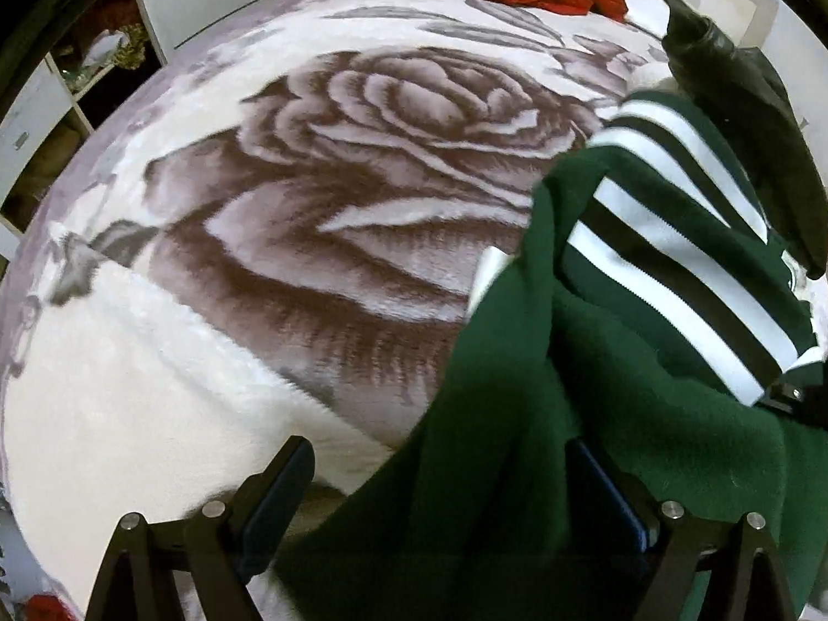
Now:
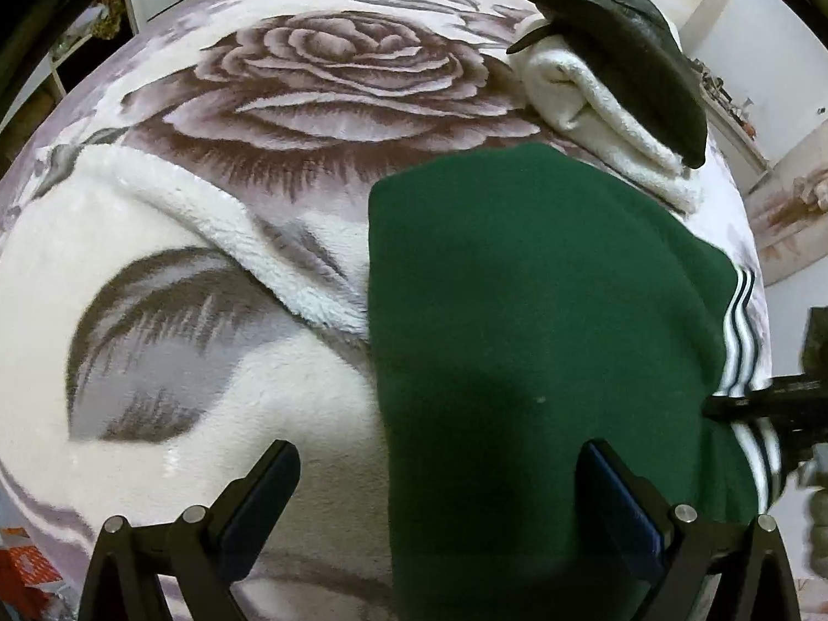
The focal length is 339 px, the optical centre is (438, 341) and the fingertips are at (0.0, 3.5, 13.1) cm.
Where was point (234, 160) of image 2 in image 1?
[340, 336]
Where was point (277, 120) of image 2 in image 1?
[391, 257]
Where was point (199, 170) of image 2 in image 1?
[284, 347]
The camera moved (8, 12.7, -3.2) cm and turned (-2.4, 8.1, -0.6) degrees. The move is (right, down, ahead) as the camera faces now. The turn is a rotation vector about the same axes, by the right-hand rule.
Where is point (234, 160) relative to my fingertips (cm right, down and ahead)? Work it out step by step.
Match in image 1: (340, 336)
Lens distortion: too large to triangulate
Estimated depth ≈ 19.4 cm
Right of the camera ≈ -15.4 cm
Down from the camera ≈ -13.7 cm
From the fingertips = (right, down, depth) − fingertips = (-15.4, -13.7, 19.4) − (0.0, 3.5, 13.1) = (-15.4, -17.2, 6.3) cm
Would closing now pinch that exact spot? no
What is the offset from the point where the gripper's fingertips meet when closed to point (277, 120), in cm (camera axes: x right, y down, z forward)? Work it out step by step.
Match in image 1: (391, 257)
Lens distortion: too large to triangulate
Estimated depth ≈ 21.3 cm
Right of the camera ≈ -13.3 cm
Down from the camera ≈ -18.3 cm
From the fingertips = (right, down, depth) − fingertips = (-13.3, -18.3, 21.3) − (0.0, 3.5, 13.1) = (-13.3, -21.8, 8.2) cm
Would closing now pinch that exact spot? no
